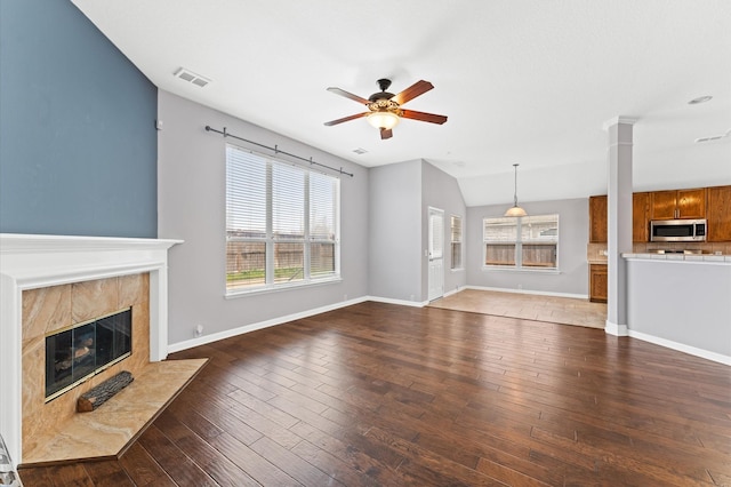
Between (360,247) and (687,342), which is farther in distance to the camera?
(360,247)

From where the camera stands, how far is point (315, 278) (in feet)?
18.2

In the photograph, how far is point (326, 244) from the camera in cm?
579

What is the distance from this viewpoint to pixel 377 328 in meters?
4.56

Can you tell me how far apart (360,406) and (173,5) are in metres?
3.38

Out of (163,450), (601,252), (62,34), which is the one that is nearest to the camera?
(163,450)

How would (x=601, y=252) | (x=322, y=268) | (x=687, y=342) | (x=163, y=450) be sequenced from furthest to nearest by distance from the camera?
(x=601, y=252), (x=322, y=268), (x=687, y=342), (x=163, y=450)

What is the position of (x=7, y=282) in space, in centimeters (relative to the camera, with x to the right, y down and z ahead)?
(-204, 23, 172)

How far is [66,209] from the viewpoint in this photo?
2.27m

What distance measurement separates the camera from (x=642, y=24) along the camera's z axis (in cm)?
240

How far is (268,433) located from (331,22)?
311 centimetres

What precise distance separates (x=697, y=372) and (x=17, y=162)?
5.90 m

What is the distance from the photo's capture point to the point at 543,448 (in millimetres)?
1876

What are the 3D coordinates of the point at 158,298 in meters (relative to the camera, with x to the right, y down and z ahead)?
(-2.22, 0.59, 3.22)

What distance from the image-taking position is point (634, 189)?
6.93m

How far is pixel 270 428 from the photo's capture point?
6.91ft

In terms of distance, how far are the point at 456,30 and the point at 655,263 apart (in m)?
3.91

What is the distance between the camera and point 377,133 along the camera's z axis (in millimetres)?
4719

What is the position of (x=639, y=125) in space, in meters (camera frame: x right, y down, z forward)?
(4.01, -1.73, 4.41)

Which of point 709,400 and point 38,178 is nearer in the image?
point 38,178

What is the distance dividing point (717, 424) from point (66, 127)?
5.22 m

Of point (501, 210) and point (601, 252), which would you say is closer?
point (601, 252)

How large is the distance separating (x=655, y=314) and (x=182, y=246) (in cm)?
602
